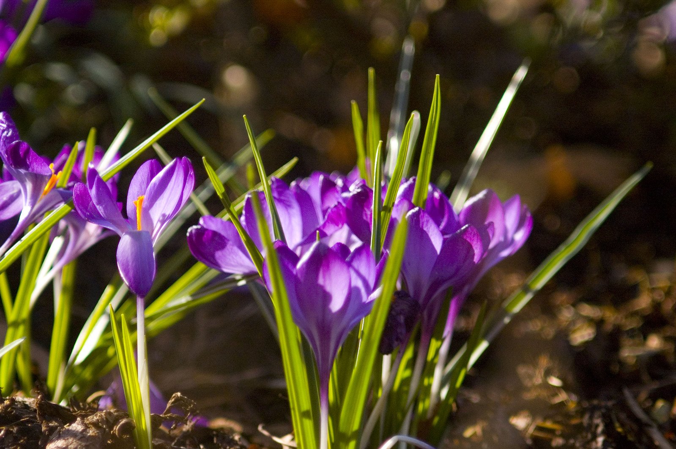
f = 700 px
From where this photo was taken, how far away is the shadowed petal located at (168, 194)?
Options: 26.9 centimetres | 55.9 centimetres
26.9 centimetres
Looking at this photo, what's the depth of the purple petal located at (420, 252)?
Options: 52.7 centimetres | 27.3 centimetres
27.3 centimetres
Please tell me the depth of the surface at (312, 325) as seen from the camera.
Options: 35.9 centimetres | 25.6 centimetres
25.6 centimetres
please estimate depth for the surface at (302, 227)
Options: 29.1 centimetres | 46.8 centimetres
29.1 centimetres
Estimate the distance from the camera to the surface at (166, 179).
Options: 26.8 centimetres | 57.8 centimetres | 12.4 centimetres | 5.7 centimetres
26.8 centimetres
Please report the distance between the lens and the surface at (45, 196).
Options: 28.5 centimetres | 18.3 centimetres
28.5 centimetres
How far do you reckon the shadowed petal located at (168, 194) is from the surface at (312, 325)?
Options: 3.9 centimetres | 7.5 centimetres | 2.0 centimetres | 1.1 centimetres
7.5 centimetres
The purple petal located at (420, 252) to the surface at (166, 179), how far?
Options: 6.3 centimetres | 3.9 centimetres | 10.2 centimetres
10.2 centimetres
